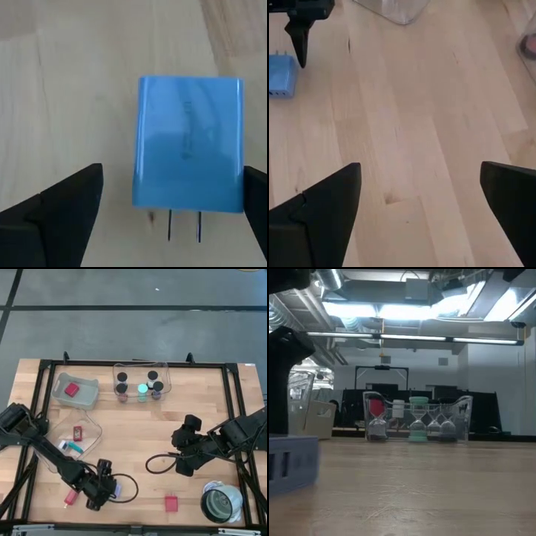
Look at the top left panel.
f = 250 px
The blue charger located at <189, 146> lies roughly 0.020 meters from the fingertips.
